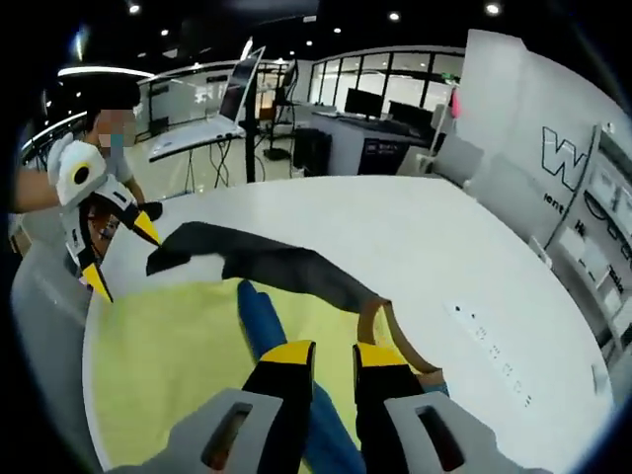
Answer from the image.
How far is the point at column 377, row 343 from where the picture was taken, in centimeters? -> 22.0 centimeters.
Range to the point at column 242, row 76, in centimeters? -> 41.2 centimeters.
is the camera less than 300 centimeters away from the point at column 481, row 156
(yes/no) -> Yes.
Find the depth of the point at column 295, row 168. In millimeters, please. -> 2684 millimeters.
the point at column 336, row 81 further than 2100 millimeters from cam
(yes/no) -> Yes.
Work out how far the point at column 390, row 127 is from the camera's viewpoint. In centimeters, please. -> 194.8 centimeters.
